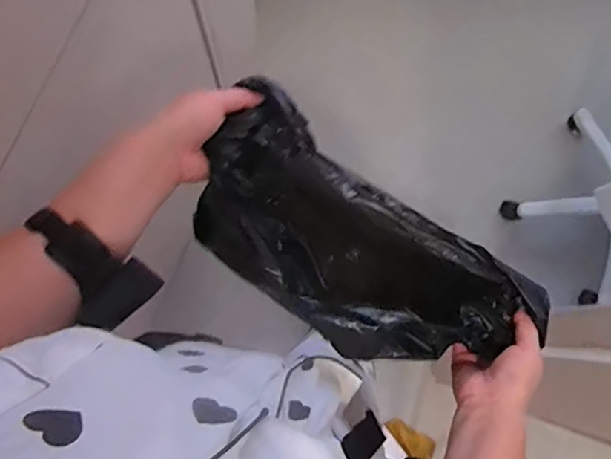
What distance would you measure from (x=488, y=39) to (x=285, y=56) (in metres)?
0.556

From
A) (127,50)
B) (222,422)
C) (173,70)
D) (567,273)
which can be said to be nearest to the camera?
(222,422)

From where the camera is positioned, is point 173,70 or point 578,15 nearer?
point 173,70

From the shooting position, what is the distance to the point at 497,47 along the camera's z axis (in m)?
1.566

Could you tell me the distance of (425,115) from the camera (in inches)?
60.22

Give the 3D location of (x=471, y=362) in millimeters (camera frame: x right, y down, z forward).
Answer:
(169, 135, 597)

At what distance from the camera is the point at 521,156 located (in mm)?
1531

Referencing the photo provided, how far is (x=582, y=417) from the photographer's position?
2.411 ft

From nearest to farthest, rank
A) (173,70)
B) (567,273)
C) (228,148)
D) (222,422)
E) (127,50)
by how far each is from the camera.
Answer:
(222,422)
(228,148)
(127,50)
(173,70)
(567,273)

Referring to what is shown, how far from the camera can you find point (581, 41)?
5.232ft

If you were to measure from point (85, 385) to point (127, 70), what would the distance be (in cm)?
53.6

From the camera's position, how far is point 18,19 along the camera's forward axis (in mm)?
453

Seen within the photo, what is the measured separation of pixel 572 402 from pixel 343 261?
0.344 m

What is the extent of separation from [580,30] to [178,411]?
1.670 m

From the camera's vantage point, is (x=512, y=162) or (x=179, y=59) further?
(x=512, y=162)

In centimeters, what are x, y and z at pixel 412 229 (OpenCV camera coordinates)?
(10.4, 0.0, 56.8)

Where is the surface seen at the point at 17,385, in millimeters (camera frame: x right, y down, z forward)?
(-137, 74, 277)

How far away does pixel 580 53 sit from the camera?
5.220 ft

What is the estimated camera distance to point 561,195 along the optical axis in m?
1.490

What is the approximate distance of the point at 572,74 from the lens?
1580 millimetres

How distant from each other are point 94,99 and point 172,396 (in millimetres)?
493

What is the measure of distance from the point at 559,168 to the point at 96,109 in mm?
1222

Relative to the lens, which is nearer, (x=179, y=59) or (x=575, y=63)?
(x=179, y=59)
